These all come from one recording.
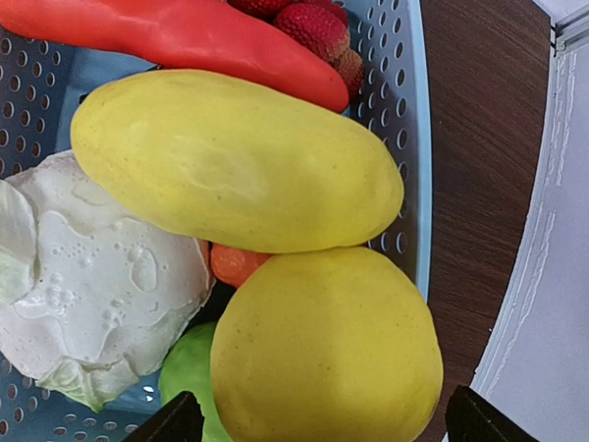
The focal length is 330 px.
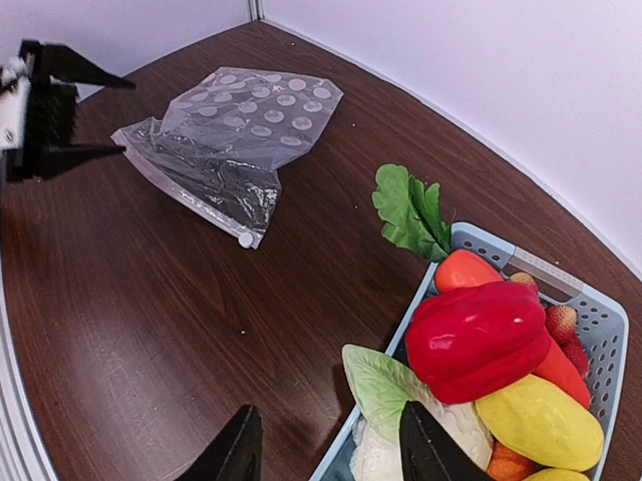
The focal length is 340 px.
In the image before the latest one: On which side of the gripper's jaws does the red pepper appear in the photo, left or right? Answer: left
